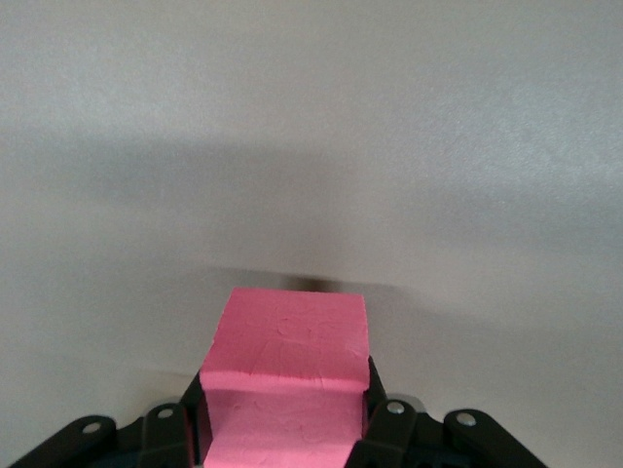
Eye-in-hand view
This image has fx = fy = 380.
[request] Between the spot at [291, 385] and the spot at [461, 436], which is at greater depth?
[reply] the spot at [291, 385]
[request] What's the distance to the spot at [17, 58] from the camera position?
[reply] 206mm
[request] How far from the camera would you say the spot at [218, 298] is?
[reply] 221mm
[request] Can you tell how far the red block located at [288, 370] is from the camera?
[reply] 127mm
